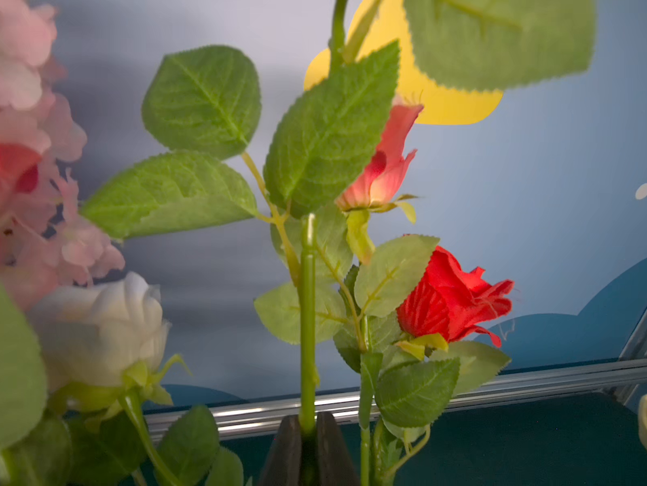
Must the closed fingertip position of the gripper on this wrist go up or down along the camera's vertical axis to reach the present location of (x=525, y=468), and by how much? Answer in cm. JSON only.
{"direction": "down", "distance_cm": 28.0}

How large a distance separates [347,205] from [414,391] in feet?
0.310

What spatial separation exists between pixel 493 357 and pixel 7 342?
0.585 ft

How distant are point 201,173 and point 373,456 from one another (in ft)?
0.534

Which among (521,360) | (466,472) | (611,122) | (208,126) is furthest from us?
(521,360)

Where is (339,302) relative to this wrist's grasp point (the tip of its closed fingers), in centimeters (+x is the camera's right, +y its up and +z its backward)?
(1.3, 2.5, -5.3)

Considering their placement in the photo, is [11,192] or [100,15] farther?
[100,15]

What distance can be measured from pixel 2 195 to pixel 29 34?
5.8 centimetres

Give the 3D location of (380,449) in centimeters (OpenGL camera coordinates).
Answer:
(3.2, -11.0, -15.0)

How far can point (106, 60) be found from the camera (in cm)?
25.3

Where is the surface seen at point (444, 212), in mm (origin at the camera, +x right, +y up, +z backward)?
(169, 38, -394)

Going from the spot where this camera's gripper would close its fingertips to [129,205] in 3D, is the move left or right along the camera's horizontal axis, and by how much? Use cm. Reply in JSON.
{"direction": "left", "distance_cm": 5.4}

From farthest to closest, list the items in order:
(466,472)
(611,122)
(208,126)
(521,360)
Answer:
(521,360) > (466,472) > (611,122) > (208,126)

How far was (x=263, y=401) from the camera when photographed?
1.455 feet

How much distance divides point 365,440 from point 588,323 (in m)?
0.611

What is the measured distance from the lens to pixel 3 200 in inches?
3.93

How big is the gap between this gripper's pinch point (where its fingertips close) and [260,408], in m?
0.389

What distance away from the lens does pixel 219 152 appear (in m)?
0.096

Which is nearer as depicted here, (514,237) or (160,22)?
(160,22)

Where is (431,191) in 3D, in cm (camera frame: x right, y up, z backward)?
(14.4, 6.3, -37.9)

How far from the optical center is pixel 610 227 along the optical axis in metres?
0.452

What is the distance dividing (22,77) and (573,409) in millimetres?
819

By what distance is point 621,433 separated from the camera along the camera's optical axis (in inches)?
19.46

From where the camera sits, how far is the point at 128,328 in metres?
0.121

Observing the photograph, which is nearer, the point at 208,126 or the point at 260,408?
the point at 208,126

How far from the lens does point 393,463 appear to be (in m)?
0.155

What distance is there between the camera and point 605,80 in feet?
1.206
